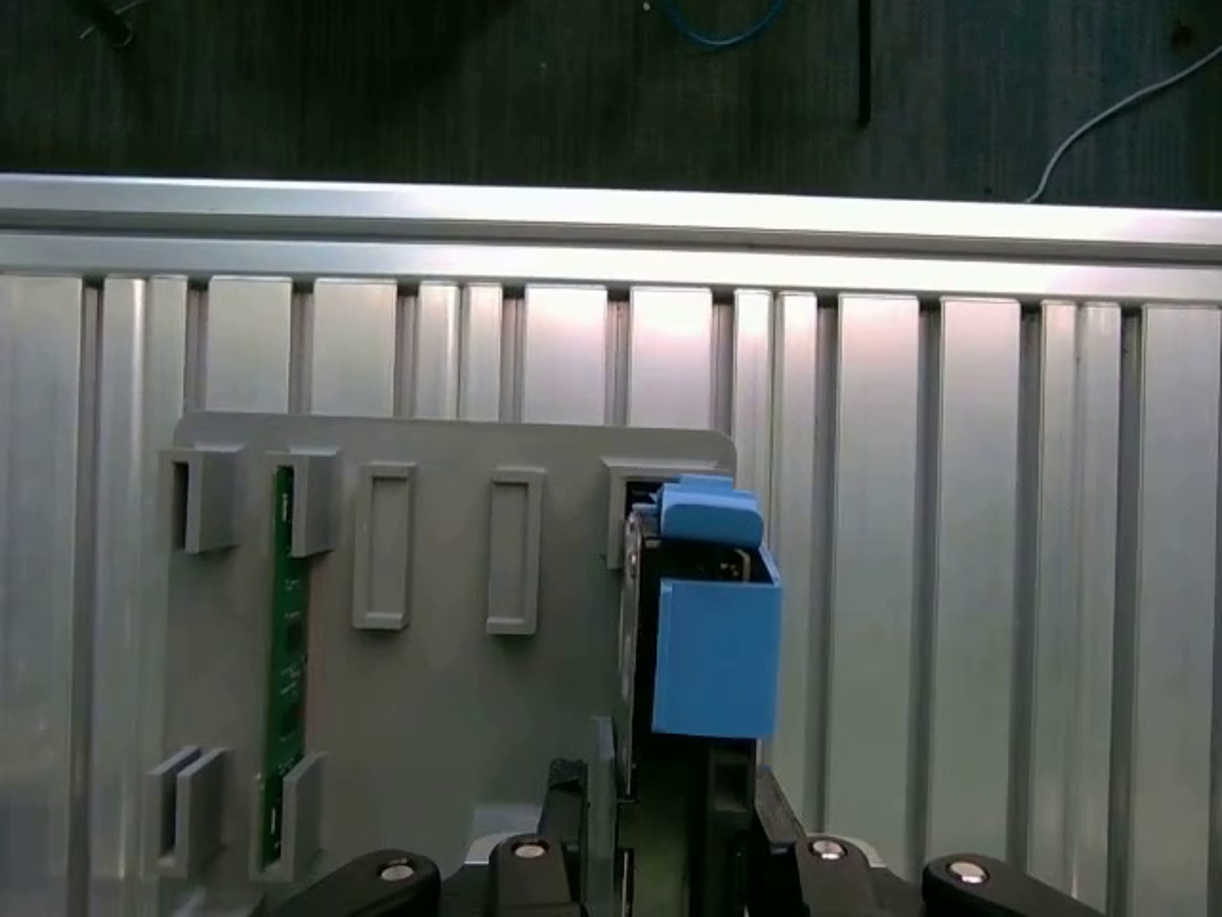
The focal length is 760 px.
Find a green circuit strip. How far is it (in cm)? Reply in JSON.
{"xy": [287, 658], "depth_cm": 26.1}
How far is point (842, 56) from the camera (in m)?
1.11
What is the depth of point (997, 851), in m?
0.29
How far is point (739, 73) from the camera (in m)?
1.11
